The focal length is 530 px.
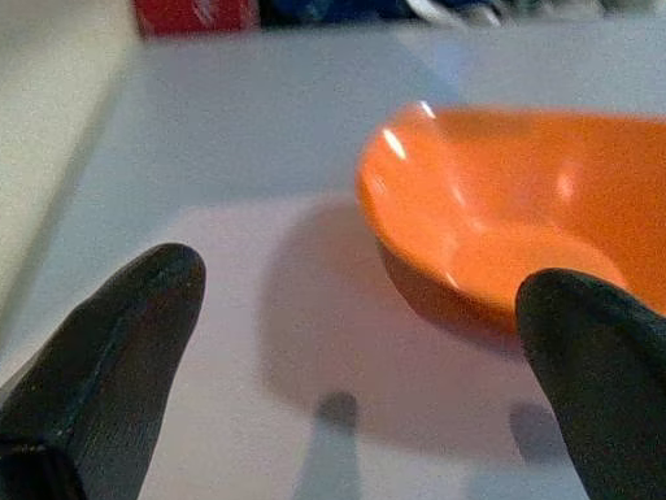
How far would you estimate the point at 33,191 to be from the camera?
12.67 inches

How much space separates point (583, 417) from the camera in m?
0.083

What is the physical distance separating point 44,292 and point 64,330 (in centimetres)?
24.5

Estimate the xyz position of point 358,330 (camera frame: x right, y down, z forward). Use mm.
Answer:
(13, 41, 265)

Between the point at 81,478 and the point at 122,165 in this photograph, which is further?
the point at 122,165

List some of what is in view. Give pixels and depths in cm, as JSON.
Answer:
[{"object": "bowl", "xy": [547, 227], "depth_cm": 30.8}]

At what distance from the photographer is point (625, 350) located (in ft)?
0.243

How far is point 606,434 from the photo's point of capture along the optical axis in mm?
78

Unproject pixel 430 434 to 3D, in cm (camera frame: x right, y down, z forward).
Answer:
(4.0, 7.7, 22.0)

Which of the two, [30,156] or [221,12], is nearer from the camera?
[30,156]

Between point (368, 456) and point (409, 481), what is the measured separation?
0.018 meters

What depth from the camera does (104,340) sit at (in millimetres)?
67

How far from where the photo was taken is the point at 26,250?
0.303 m

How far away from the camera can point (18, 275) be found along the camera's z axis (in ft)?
0.954

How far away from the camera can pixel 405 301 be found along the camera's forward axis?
0.280m

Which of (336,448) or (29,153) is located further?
(29,153)

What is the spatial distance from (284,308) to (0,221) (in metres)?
0.160

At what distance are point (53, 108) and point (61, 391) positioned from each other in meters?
0.369
